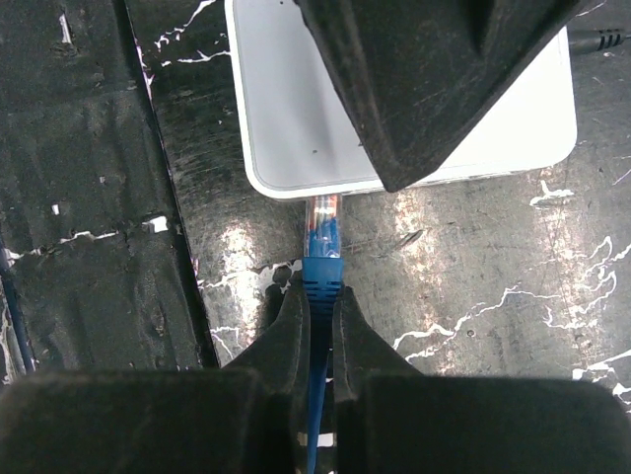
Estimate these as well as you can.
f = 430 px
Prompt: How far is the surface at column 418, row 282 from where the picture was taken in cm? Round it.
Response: Looks like 15 cm.

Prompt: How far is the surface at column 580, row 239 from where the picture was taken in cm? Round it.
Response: Looks like 15 cm.

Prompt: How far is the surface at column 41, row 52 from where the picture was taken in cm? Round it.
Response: Looks like 15 cm.

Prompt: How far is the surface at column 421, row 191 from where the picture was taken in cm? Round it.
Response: Looks like 15 cm.

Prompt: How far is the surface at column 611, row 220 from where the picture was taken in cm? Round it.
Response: Looks like 15 cm.

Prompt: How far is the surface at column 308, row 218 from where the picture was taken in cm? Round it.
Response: Looks like 14 cm.

